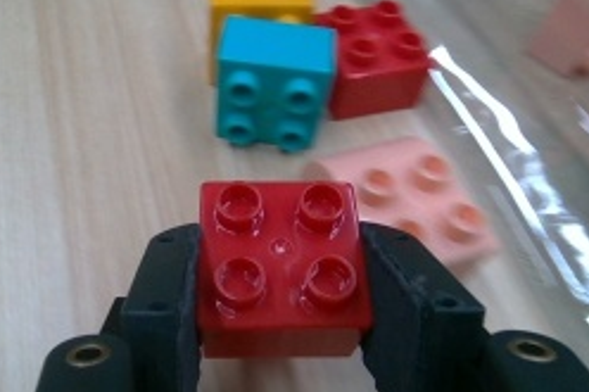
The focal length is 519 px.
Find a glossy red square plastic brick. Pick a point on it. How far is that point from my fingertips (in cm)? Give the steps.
Where the fingertips would meet: at (278, 258), depth: about 11.2 cm
Glossy red square plastic brick: at (281, 269), depth: about 9.2 cm
Ahead = object depth - fingertip depth = 9.2 - 11.2 = -2.0 cm
Right of the fingertips: about -0.1 cm
Down from the fingertips: about 0.1 cm
Total distance = sqrt(ahead^2 + right^2 + down^2) = sqrt((-2.0)^2 + (-0.1)^2 + 0.1^2) = 2.0 cm
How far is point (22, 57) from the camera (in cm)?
17.9
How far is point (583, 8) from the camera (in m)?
0.17
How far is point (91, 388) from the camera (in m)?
0.06
